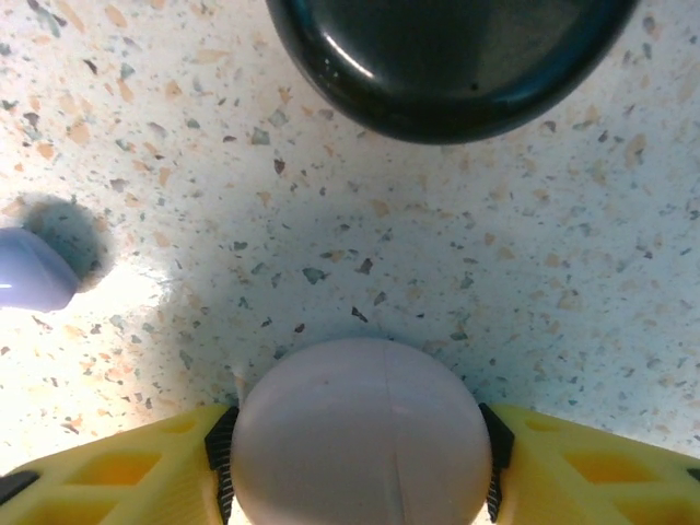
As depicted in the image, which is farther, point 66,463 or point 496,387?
point 496,387

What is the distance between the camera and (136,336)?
0.281 ft

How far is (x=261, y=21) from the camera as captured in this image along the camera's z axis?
67 millimetres

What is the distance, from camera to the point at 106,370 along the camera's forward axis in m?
0.088

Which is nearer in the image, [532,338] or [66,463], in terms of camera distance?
[66,463]

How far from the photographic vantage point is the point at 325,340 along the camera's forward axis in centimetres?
8.7

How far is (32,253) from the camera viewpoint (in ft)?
0.236

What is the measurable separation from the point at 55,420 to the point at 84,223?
0.047m

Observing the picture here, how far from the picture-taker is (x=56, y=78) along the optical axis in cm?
6.9

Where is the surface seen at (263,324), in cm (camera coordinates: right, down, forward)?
(-1.8, 1.1, 8.5)

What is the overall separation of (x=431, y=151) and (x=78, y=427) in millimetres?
94

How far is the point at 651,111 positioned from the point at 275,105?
0.064 metres

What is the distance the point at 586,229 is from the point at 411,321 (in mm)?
37

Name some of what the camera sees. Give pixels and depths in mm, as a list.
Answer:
- pale pink round charging case (360, 432): 71 mm
- black round case (448, 55): 53 mm

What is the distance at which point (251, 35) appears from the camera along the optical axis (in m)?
0.068

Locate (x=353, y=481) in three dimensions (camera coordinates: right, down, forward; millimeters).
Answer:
(0, 36, 72)

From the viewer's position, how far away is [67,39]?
0.221 feet
